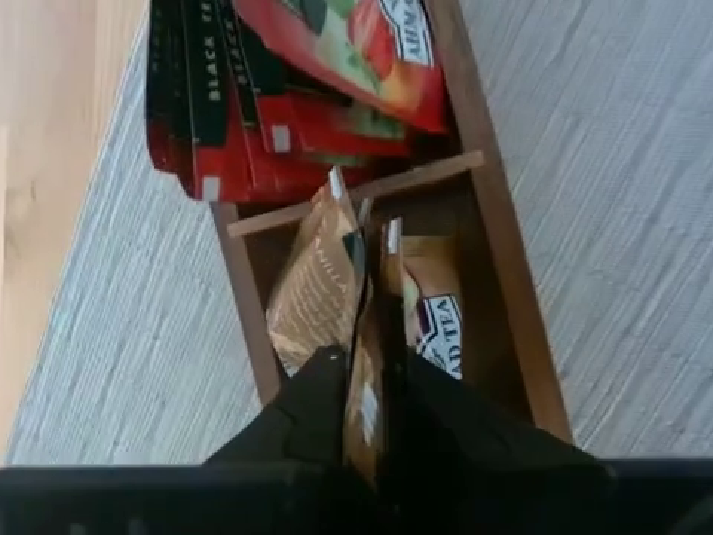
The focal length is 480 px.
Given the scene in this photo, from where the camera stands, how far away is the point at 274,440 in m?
0.062

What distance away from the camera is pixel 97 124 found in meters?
0.195

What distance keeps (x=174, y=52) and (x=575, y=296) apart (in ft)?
0.451

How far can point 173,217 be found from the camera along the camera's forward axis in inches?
7.51

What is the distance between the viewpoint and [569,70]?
6.22 inches

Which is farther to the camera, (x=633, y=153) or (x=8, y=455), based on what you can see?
(x=8, y=455)

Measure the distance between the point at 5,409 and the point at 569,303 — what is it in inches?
9.92

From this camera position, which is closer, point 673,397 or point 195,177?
point 195,177

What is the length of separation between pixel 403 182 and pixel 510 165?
69 millimetres

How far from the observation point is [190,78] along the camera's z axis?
0.090m

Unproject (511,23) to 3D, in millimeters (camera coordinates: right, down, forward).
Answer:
(49, -79, 160)

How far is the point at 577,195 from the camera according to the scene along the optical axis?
0.525 feet

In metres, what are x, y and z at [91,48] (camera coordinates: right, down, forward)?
(-0.112, -0.093, 0.194)

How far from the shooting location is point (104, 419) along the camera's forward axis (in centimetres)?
20.5

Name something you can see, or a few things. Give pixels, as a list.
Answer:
- orange-yellow tea sachet (364, 357)

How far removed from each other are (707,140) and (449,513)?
144mm

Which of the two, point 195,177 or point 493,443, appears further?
point 195,177

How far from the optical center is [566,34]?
0.157 metres
